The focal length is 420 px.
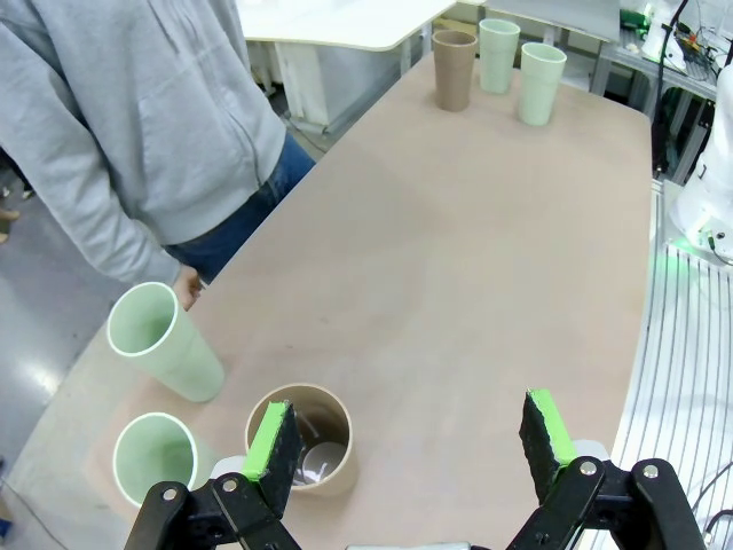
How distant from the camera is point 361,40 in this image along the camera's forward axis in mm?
1091

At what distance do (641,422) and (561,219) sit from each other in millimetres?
365

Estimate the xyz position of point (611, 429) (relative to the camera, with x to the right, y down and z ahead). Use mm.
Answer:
(299, 180, 428)

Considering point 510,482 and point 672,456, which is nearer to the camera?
point 510,482

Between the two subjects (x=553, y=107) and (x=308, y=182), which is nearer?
(x=308, y=182)

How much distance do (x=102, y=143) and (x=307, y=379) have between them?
1.449 feet

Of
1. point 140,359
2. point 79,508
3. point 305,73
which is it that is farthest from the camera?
point 305,73

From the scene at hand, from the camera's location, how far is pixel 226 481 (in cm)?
9.3

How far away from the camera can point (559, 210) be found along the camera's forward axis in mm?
635

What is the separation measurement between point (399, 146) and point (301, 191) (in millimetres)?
206

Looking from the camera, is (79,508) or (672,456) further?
(79,508)

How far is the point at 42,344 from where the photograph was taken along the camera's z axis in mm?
1598

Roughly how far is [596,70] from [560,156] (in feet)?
4.525

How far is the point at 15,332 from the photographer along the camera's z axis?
64.81 inches

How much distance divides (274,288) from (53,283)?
2.007 metres

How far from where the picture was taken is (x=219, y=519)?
0.086 m

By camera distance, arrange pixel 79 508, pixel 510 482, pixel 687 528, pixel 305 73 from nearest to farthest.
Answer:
1. pixel 687 528
2. pixel 510 482
3. pixel 79 508
4. pixel 305 73

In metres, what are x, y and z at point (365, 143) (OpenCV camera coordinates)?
(-0.003, -0.264, 0.764)

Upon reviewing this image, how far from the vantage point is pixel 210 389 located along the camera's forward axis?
0.477m

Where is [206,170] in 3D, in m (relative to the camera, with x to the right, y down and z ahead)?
(-0.257, -0.179, 0.616)

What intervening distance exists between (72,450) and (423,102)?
1783 millimetres

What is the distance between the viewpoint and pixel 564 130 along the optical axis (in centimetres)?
76.3

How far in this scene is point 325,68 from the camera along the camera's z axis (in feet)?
6.619
